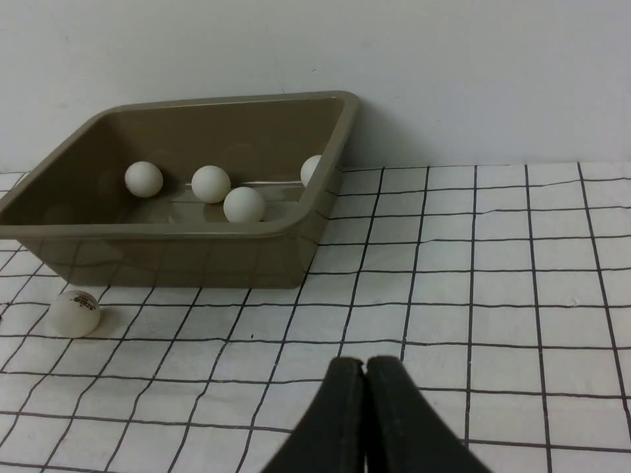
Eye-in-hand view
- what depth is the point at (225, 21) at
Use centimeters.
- 58.4 centimeters
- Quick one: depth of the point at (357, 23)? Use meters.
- 0.549 meters
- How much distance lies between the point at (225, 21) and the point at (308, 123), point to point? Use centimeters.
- 12.3 centimeters
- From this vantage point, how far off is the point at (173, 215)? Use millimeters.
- 648 millimeters
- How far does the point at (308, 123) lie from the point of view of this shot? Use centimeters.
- 60.4 centimeters
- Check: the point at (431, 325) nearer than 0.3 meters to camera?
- nope
